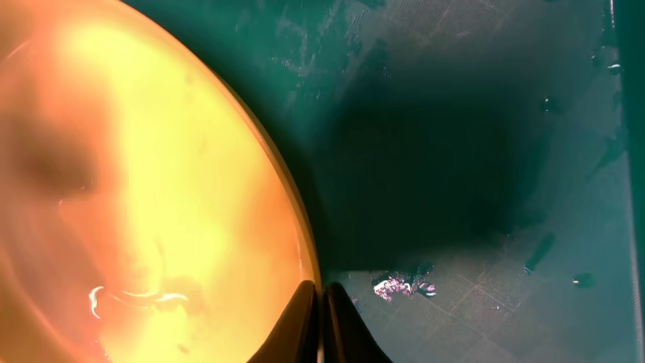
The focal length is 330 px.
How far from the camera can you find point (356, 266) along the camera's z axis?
10.5 cm

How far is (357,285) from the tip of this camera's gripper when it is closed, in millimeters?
18

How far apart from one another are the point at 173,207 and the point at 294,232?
0.048 metres

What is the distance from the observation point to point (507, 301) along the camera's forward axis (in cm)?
9.4

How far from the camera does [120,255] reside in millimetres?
135

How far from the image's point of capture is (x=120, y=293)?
0.140 meters

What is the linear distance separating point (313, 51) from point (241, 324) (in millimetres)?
100

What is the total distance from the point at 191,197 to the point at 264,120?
0.041 meters

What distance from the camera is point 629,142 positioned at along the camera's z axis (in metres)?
0.076

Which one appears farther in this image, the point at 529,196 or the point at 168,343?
the point at 168,343

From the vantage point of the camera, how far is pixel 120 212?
0.130m

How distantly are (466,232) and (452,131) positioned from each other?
29 mm

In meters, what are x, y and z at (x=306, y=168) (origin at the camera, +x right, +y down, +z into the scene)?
(-0.004, -0.004, 0.102)

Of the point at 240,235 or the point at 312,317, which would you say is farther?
the point at 240,235

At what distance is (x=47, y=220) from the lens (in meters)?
0.143

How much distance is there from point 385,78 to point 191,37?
0.062m

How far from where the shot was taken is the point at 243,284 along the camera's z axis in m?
0.118

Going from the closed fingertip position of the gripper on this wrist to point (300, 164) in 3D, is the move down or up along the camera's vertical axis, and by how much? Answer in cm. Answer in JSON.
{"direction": "up", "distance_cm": 4.0}

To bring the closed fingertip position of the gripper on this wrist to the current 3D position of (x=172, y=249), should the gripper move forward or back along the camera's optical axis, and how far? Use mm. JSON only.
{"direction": "forward", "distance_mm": 30}

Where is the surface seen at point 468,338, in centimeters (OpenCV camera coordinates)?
(4.6, 4.9, 10.0)

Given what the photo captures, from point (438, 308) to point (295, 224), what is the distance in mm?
51

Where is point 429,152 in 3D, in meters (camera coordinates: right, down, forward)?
(0.030, -0.008, 0.090)

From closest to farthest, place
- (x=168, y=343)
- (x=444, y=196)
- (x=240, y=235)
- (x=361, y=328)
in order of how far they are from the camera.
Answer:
1. (x=361, y=328)
2. (x=444, y=196)
3. (x=240, y=235)
4. (x=168, y=343)

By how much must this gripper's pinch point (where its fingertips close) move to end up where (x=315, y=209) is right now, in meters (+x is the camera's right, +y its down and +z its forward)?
(-0.001, -0.026, 0.009)

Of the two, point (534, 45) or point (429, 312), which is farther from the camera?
point (429, 312)

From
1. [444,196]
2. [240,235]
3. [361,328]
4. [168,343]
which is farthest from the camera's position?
[168,343]

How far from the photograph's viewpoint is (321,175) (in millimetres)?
101
